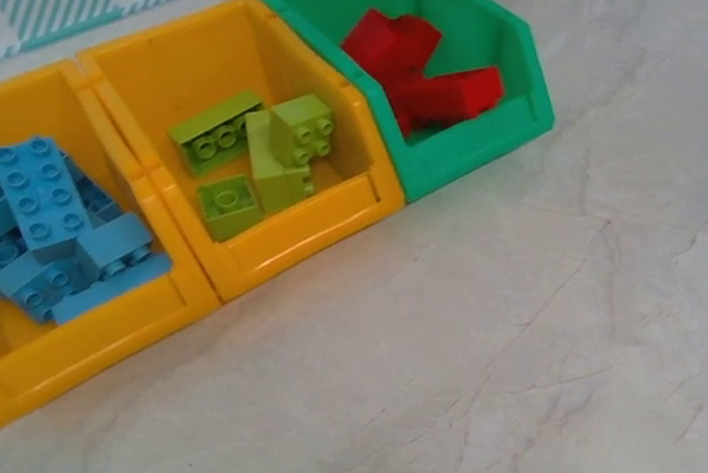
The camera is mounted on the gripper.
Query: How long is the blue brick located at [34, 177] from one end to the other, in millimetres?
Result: 67 mm
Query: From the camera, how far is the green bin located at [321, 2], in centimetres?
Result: 40.8 cm
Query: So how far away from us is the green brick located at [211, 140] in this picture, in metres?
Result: 0.383 m
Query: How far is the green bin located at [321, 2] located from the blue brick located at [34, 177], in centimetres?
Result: 22.2 cm
